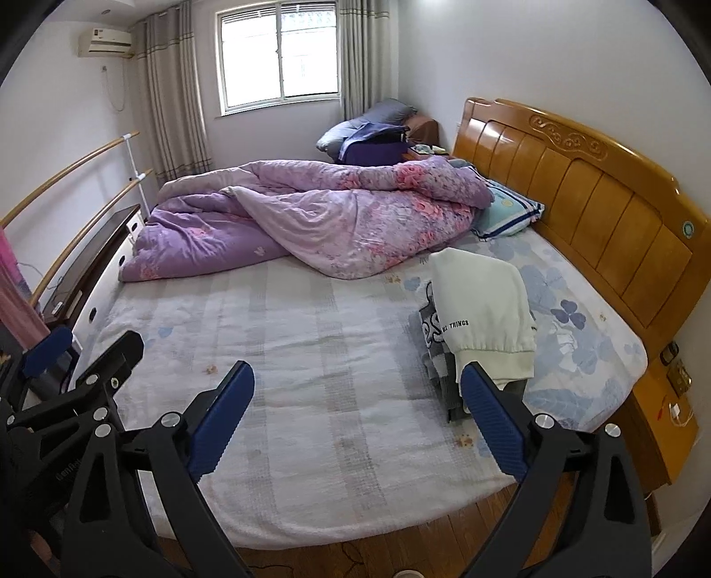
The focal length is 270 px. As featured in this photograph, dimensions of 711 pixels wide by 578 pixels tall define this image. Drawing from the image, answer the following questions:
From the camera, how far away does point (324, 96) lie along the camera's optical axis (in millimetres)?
2629

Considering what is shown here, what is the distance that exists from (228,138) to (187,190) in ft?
6.350

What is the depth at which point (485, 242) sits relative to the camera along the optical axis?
41.96 inches

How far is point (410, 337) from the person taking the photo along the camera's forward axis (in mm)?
727

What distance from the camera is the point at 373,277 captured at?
920 mm

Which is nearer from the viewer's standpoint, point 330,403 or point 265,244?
point 330,403

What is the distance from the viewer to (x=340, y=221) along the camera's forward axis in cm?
98.2

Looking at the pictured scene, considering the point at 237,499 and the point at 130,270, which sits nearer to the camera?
the point at 237,499

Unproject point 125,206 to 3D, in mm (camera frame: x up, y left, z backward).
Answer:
(812, 2276, -1920)

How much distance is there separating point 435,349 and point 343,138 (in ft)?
7.521

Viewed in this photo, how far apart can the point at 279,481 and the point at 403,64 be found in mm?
3609

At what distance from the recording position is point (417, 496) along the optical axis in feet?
1.377

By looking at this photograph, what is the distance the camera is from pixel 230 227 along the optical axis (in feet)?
3.366

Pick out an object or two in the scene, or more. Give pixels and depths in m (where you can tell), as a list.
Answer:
- blue pillow (507, 214): 1.098 m
- folded cream sweatshirt (482, 311): 0.520 m
- crumpled purple floral quilt (310, 214): 1.002 m
- wooden headboard (591, 209)
- bed (310, 347): 0.709 m

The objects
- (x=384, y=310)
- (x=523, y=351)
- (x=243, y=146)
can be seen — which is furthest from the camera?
(x=243, y=146)

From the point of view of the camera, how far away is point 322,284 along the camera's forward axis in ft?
2.943

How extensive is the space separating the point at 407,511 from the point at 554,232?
125.7cm

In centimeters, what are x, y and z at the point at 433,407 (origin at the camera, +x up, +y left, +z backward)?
(-27.4, -18.3, -56.9)
